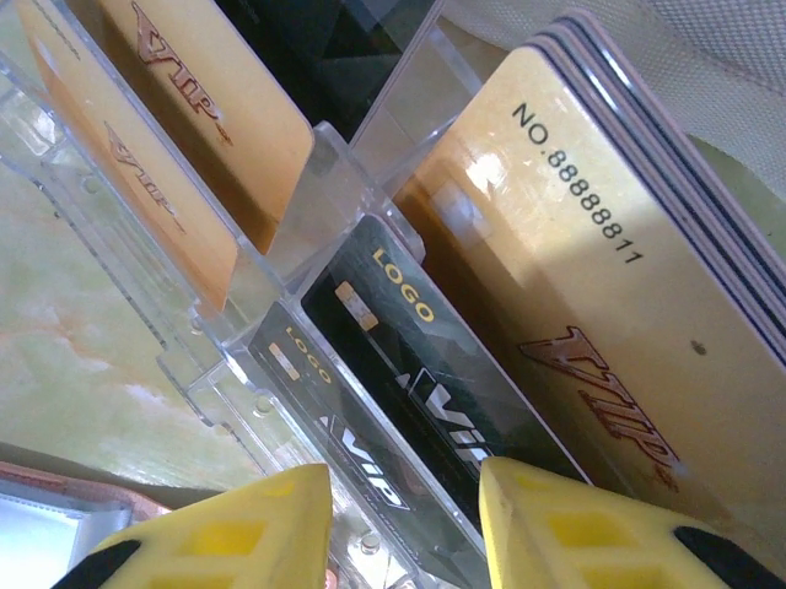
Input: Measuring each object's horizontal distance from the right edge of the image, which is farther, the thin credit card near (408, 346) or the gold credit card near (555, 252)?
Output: The thin credit card.
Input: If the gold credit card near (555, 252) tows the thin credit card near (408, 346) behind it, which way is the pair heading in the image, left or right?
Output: Right.
